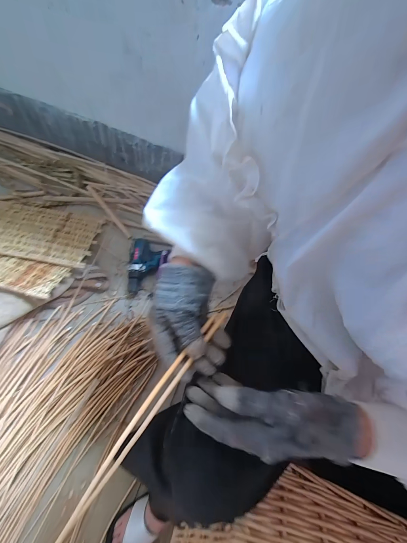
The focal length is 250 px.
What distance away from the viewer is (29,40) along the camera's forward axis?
0.695 meters

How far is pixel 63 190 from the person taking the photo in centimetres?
89.1

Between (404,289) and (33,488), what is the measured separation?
846 mm

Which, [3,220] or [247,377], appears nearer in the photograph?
[247,377]

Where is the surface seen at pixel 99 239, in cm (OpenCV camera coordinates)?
(-36.3, -9.3, 82.3)

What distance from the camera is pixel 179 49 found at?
0.601m

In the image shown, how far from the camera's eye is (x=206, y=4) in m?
0.531

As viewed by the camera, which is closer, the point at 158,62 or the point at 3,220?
the point at 158,62

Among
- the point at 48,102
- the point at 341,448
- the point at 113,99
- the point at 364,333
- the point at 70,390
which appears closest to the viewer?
the point at 341,448

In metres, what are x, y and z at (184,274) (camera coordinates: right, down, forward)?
(-0.023, 0.008, 0.262)

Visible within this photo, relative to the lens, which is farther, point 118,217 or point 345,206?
point 118,217

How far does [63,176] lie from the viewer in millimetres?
921

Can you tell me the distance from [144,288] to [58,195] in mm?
474

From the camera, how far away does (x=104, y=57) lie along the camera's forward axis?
0.642 m

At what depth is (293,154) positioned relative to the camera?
20.4 centimetres

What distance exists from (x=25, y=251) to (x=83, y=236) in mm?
177

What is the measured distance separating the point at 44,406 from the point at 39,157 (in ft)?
2.921

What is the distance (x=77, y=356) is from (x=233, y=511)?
0.575 metres

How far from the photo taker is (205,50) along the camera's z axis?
0.570m

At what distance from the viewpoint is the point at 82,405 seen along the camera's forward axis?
573 mm

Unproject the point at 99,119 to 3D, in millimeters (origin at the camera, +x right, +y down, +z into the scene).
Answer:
(-327, -444, 797)

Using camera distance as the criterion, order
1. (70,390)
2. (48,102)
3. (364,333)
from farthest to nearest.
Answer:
(48,102) → (70,390) → (364,333)

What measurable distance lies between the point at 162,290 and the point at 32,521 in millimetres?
742
